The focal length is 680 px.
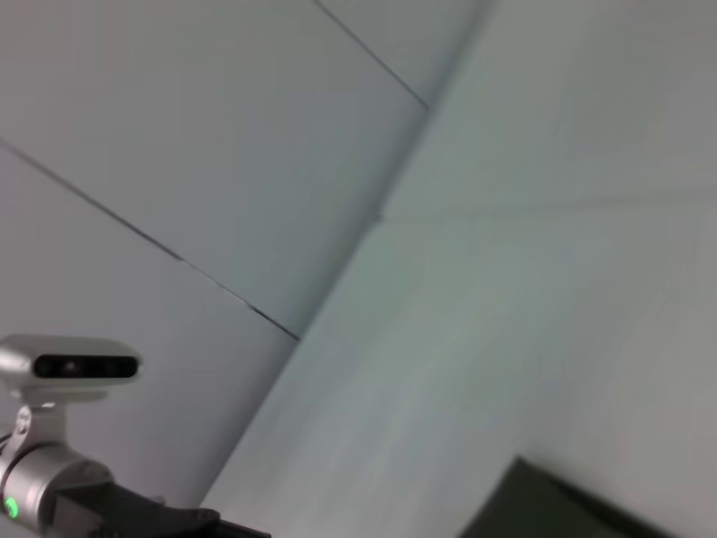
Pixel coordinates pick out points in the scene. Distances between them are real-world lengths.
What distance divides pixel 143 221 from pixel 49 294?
14.2cm

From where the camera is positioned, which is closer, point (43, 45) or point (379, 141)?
point (43, 45)

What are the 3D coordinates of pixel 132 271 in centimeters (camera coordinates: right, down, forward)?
(-29.9, 0.0, 87.8)

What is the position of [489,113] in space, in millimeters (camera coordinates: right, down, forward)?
(164, -210, 904)

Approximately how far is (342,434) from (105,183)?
0.43m

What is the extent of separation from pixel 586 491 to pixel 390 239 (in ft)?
1.73

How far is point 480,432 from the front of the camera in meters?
0.57

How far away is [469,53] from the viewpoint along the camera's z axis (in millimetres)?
1078

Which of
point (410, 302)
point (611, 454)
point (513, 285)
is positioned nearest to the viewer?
point (611, 454)

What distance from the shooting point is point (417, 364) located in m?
0.69

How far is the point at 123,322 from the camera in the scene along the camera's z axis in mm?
878

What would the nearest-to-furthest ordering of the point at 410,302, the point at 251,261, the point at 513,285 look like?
the point at 513,285
the point at 410,302
the point at 251,261

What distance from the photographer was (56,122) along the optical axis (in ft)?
2.69

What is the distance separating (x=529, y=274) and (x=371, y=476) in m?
0.24

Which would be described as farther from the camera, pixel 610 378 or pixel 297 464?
pixel 297 464

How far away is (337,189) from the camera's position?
100.2 cm

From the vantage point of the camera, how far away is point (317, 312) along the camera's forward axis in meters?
1.00

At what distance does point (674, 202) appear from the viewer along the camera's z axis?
548 millimetres

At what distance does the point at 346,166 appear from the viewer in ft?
3.30

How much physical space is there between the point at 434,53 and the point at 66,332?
0.66 m

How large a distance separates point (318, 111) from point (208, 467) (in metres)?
0.52

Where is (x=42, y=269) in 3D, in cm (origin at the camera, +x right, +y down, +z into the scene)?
(-39.0, -0.2, 82.7)
